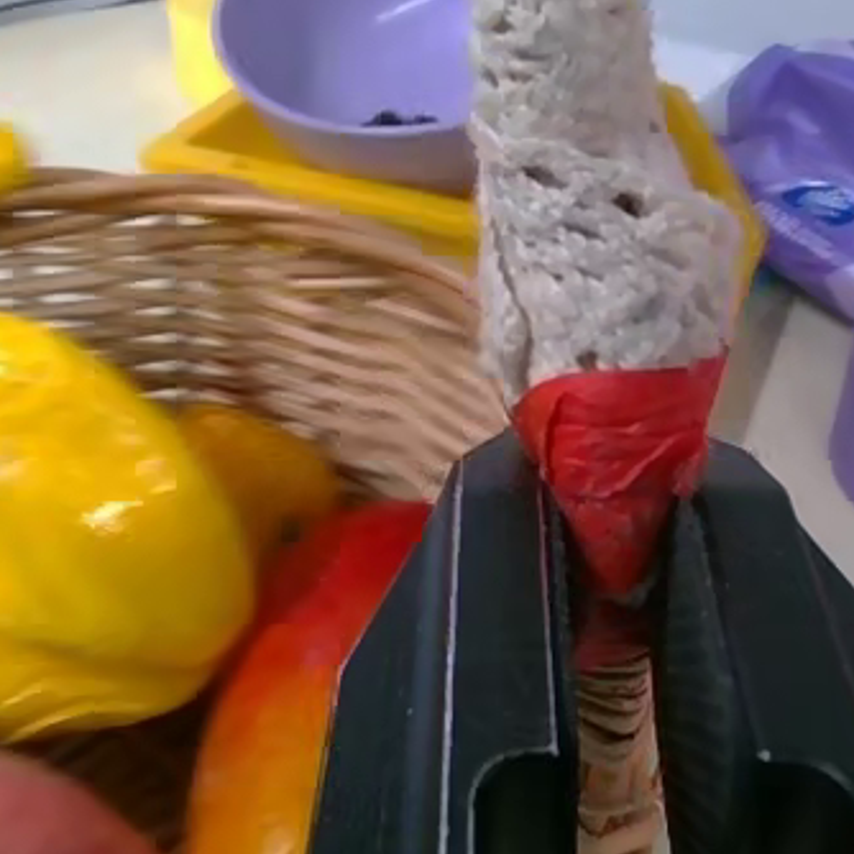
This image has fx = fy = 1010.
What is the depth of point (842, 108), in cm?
38.2
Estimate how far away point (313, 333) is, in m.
0.228
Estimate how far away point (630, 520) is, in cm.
7.5
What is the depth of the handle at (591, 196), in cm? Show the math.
Actual span ≈ 1.7 cm
Opposite edges: (480, 210), (693, 184)
Apparent span = √((693 − 480)² + (210 − 184)²) = 215 px
Depth = focal length × actual span ÷ apparent span = 1010 × 1.7 ÷ 215 = 8.0 cm
